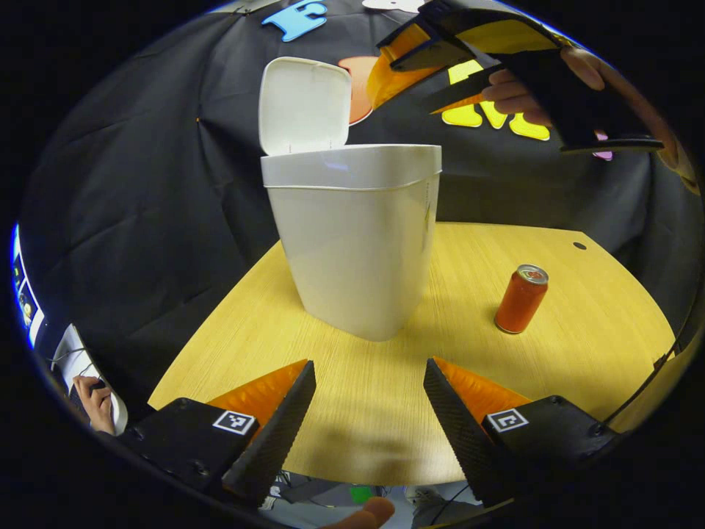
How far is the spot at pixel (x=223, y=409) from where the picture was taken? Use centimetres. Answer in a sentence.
The camera sees the spot at pixel (x=223, y=409) at a depth of 6.9cm.
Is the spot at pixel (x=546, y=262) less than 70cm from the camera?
Yes
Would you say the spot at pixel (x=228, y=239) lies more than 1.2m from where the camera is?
No
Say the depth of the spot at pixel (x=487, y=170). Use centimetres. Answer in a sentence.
The camera is separated from the spot at pixel (x=487, y=170) by 53.3cm.
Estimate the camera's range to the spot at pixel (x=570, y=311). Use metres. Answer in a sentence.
The distance from the camera to the spot at pixel (x=570, y=311) is 0.312m.
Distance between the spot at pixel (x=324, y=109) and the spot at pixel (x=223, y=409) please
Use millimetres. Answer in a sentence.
The segment joining the spot at pixel (x=324, y=109) and the spot at pixel (x=223, y=409) has a length of 426mm.
